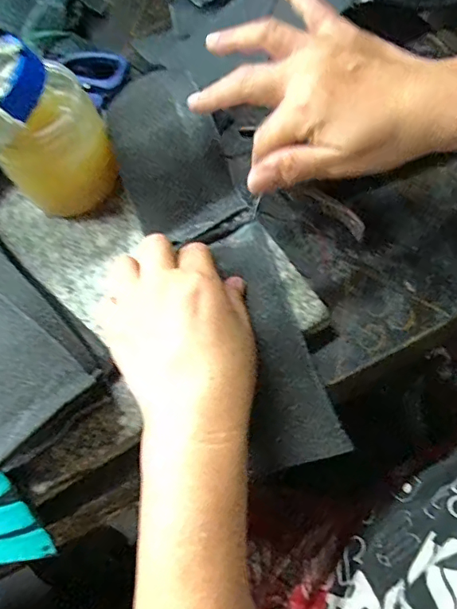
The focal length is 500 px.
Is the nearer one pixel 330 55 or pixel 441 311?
pixel 330 55

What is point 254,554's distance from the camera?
453 millimetres

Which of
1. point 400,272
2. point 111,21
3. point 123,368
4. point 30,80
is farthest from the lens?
point 111,21

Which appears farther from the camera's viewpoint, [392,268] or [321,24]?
[392,268]

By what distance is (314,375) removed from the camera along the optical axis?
0.319 metres

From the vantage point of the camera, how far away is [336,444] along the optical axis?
300 mm

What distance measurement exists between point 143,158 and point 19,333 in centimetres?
15.0

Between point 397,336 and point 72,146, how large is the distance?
250mm

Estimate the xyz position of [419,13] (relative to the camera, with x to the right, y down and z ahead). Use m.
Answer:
(0.167, -0.254, 0.442)

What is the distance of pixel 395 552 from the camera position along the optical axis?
36.6 cm

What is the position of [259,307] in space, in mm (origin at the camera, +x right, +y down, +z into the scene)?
(21, 2, 335)

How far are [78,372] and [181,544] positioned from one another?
0.374 ft

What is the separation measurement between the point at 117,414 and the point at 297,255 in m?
0.169

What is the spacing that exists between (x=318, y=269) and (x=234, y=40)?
0.524 ft

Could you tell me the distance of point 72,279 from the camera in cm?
36.5

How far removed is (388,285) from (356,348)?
5.2 cm

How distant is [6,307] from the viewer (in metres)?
0.303

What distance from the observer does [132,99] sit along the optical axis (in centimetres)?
39.1

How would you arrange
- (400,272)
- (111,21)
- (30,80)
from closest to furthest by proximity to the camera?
(30,80), (400,272), (111,21)

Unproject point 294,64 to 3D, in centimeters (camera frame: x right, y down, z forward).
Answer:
(3.9, -14.0, 29.7)

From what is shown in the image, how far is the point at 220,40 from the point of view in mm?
324

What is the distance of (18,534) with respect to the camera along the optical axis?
11.51 inches

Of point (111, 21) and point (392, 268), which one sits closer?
point (392, 268)
